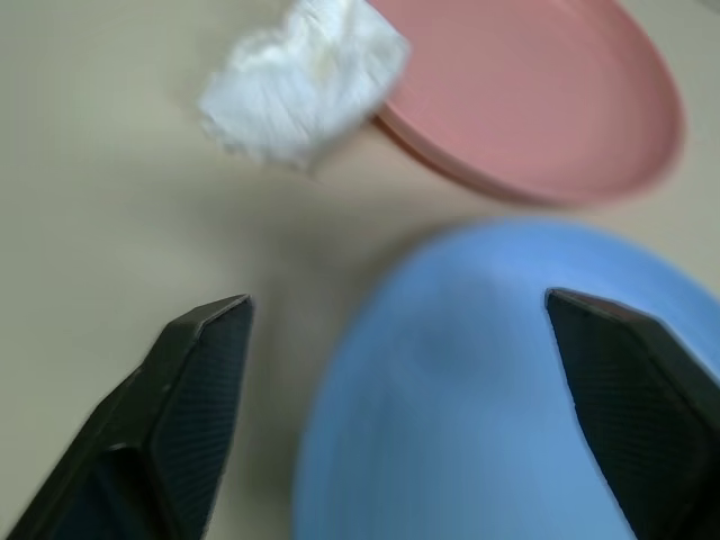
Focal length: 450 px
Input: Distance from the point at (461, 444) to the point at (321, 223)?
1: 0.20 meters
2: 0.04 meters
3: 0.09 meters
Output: 3
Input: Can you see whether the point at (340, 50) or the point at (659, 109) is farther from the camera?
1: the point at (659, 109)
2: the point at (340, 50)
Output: 1
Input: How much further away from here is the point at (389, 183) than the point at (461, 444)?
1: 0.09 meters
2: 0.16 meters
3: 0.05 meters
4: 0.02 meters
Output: 3
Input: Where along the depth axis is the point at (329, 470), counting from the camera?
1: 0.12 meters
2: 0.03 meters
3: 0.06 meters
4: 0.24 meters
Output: 1
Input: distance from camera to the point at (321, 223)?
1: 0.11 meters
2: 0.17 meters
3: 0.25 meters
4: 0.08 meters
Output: 2
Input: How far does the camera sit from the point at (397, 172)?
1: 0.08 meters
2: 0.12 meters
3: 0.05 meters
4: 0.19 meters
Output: 4
